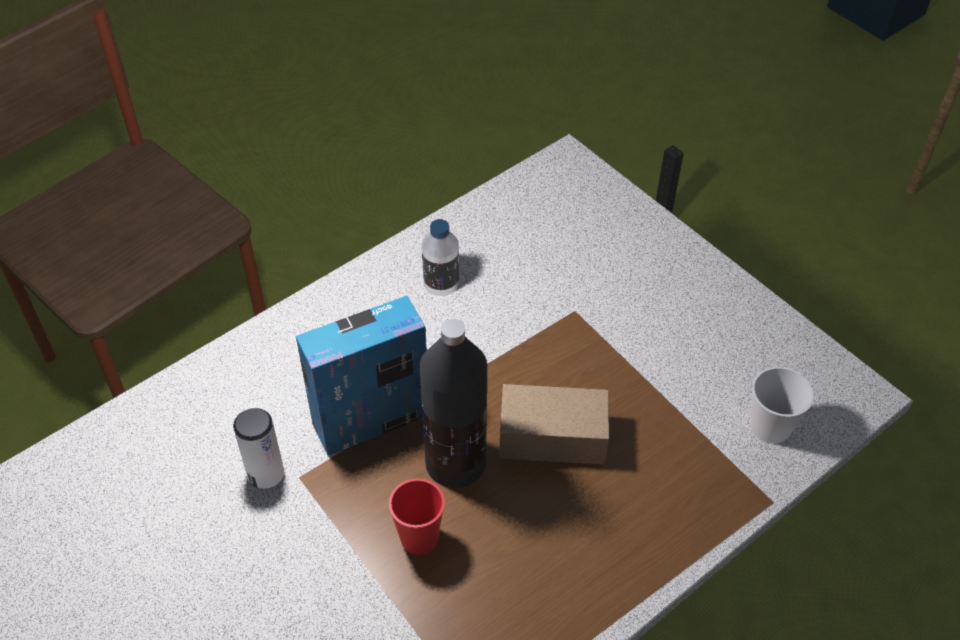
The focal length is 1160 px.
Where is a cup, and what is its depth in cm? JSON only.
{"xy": [781, 399], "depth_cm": 171.6}
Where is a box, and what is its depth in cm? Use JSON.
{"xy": [554, 424], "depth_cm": 164.0}
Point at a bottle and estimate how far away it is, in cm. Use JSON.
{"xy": [440, 259], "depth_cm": 180.8}
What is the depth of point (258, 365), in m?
1.788
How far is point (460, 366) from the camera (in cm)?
145.9
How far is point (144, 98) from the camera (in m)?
3.449
